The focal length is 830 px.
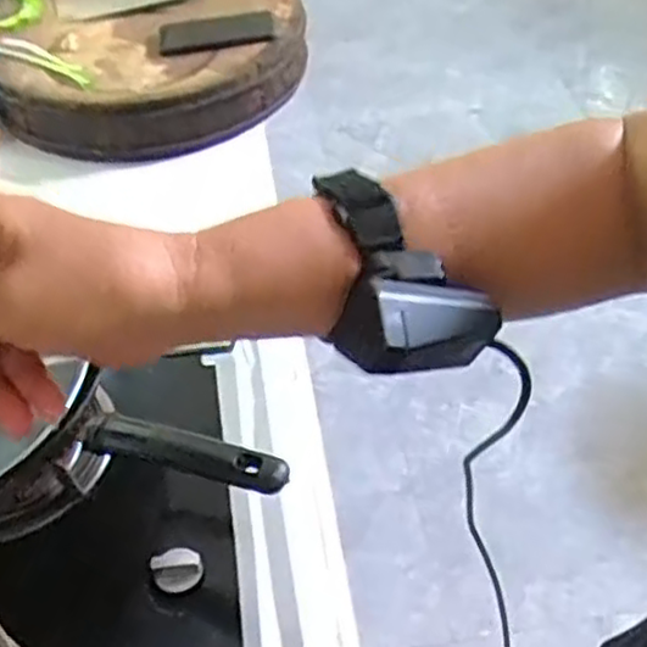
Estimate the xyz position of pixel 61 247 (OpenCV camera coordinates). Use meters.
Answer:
(-0.094, -0.027, 0.298)

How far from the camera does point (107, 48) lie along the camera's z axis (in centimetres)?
120.9

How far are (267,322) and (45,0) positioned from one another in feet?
3.81

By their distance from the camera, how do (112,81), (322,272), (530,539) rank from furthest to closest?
(530,539)
(112,81)
(322,272)

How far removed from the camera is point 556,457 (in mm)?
1746

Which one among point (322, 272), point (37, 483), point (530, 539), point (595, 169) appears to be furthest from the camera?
point (530, 539)

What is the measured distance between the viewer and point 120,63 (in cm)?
117.8

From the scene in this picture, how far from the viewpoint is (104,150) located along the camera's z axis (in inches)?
47.01

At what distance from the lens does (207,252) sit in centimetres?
33.1

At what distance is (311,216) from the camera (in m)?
0.34

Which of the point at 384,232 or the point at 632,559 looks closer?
the point at 384,232

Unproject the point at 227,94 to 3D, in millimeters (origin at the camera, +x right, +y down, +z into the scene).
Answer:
(-135, -321, 1167)

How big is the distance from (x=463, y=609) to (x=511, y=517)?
22.3cm

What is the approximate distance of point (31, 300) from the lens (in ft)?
0.99

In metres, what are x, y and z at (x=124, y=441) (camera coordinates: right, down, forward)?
(-0.151, 0.090, 0.631)

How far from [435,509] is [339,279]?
1412mm

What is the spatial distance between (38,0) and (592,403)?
143.7 cm

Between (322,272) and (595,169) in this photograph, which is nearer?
(322,272)

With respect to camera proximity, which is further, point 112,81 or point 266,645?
point 112,81

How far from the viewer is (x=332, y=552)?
75.6cm

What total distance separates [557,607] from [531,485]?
0.855 ft

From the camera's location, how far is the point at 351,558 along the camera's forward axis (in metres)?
1.60

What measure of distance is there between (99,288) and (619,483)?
1606mm
